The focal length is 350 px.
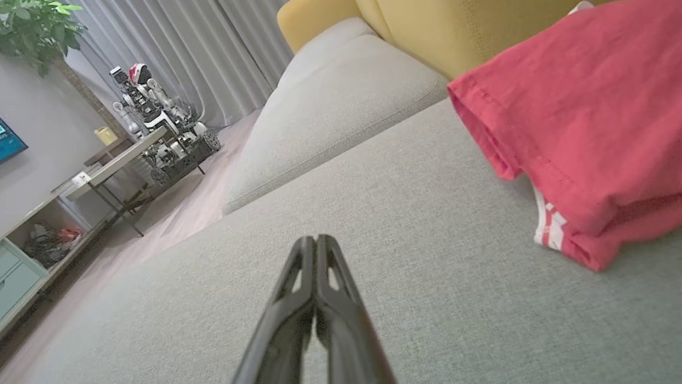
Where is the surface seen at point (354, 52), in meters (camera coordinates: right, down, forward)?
(0.043, -0.454, 1.187)

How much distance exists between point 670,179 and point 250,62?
392.0cm

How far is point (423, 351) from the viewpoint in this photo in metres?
0.205

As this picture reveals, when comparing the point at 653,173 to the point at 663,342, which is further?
the point at 653,173

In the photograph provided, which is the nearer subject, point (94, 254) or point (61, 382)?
point (61, 382)

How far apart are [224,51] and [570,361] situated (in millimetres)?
4001

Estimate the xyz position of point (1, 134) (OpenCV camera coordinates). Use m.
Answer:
(-2.430, -0.426, 2.291)

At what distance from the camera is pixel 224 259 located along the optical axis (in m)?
0.404

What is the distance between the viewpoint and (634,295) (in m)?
0.179

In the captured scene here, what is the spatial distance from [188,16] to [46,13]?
119.9 centimetres

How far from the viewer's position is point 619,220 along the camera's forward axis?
0.191 metres

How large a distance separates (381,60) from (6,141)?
285.3 centimetres

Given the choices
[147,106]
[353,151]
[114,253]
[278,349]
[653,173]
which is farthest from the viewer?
[147,106]

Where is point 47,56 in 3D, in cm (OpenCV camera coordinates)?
(-255.5, -119.0, 287.5)

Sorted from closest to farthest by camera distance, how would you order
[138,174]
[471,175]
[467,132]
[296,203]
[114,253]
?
[471,175] → [467,132] → [296,203] → [114,253] → [138,174]

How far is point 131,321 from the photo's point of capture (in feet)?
1.321

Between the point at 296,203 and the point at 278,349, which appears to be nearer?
the point at 278,349

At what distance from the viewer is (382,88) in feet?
2.427

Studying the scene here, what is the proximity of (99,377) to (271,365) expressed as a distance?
1.346ft

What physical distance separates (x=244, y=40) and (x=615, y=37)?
3829 mm

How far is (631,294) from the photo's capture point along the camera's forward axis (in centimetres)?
18.0

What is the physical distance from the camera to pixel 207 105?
389.3 cm

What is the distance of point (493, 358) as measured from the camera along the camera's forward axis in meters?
0.186
